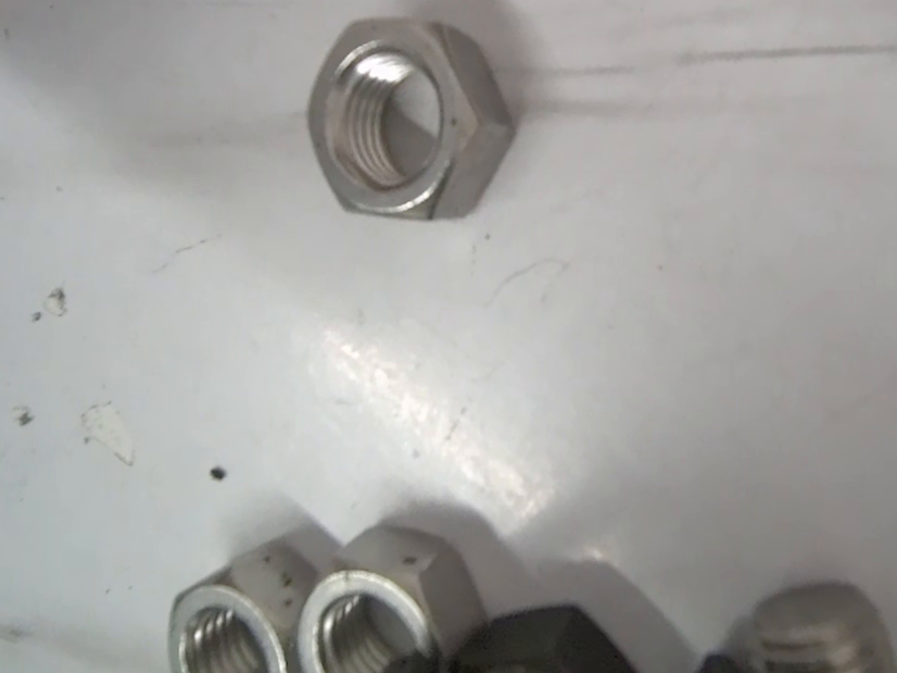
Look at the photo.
[request] In pixel coordinates where y counts downward from the top row, which of the silver screw near column 817, row 645 or the silver nut near column 441, row 173 has the larger y value?
[reply] the silver screw
[request] In a horizontally flipped copy of this photo, which side would the silver screw near column 817, row 645 be on compared with the silver nut near column 441, row 173, left or right?
[reply] left
[request] In a left-right flipped copy of this picture, which side would the silver screw near column 817, row 645 be on relative to the silver nut near column 441, row 173, right or left?
[reply] left
